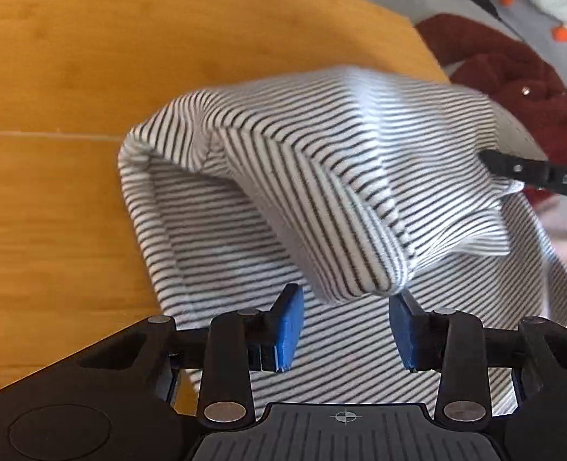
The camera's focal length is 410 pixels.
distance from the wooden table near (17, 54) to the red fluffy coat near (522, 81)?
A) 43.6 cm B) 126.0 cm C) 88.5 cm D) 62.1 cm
C) 88.5 cm
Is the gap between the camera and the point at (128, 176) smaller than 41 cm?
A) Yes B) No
A) Yes
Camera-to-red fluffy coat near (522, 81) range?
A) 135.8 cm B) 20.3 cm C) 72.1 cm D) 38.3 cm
C) 72.1 cm
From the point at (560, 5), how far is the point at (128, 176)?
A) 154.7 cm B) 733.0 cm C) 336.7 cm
A) 154.7 cm
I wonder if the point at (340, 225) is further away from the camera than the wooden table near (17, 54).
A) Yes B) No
B) No
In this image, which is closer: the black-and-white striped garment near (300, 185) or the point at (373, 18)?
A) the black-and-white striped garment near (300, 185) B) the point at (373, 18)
A) the black-and-white striped garment near (300, 185)
